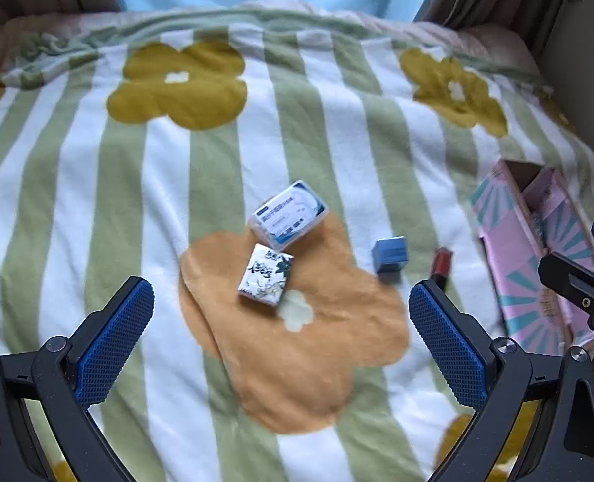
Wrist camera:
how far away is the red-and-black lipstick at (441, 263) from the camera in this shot 0.387 m
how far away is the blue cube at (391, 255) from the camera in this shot 0.371 m
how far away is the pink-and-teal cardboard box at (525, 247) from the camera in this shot 0.331 m
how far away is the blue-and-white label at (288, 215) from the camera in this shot 0.367 m
